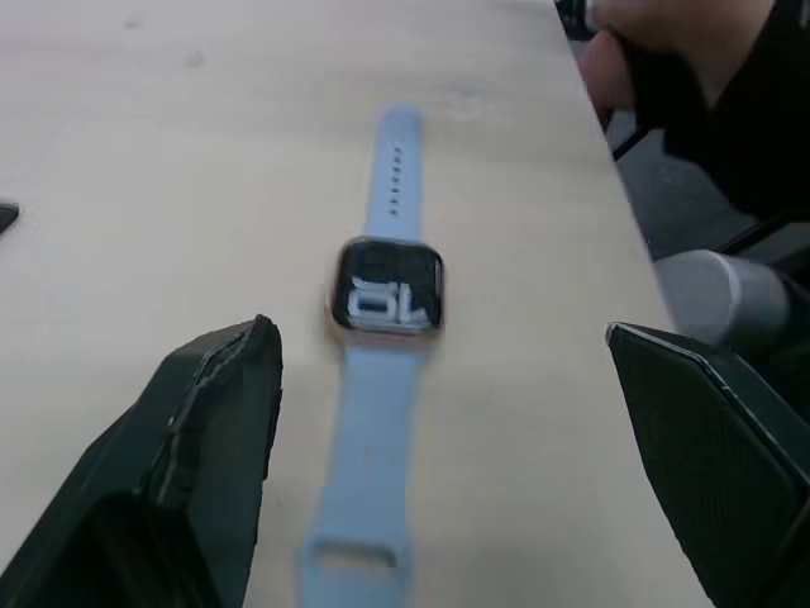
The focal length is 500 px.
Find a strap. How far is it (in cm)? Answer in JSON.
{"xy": [395, 218], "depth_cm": 19.8}
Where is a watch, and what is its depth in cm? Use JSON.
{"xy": [386, 294], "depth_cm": 16.2}
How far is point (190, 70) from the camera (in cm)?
26.2
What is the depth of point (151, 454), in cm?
5.7
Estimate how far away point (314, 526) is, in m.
0.122
